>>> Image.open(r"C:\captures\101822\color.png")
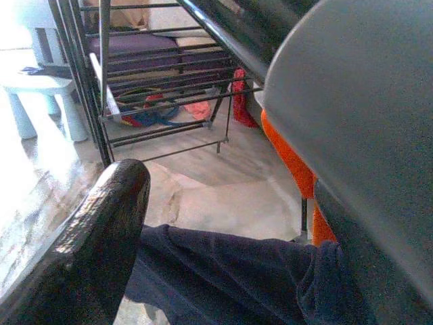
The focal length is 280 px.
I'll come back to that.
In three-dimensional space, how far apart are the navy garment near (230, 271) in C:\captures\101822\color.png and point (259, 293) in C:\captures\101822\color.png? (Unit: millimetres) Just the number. 19
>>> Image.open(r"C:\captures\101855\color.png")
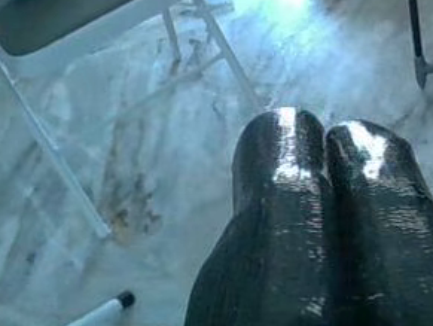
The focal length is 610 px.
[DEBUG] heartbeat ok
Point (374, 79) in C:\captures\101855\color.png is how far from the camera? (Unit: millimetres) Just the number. 1310
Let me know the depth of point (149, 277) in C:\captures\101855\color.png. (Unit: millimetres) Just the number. 1099
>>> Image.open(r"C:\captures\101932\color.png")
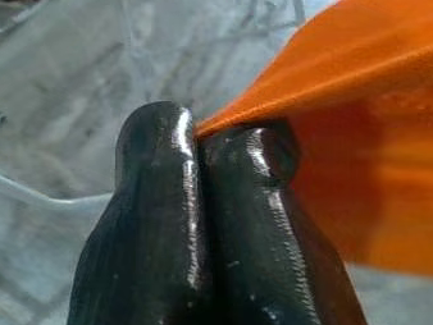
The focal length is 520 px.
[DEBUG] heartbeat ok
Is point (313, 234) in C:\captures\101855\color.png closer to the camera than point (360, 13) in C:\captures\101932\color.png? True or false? True
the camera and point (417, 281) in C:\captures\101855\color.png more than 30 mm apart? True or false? True
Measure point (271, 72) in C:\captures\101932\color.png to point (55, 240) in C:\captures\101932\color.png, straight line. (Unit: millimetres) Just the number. 991
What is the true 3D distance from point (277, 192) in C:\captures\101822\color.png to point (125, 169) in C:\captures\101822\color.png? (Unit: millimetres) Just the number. 1051
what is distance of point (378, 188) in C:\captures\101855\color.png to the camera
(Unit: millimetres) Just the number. 74
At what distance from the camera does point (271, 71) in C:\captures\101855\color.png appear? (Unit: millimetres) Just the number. 1426
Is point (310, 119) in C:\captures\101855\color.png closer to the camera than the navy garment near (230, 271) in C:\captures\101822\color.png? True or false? True
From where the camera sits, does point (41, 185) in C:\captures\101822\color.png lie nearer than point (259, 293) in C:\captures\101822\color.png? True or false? False
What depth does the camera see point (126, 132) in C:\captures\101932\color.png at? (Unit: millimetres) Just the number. 90
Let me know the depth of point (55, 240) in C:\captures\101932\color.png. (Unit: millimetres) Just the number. 1023
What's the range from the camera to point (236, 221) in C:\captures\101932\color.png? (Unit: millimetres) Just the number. 69
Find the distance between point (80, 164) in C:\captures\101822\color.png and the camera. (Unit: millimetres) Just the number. 1157
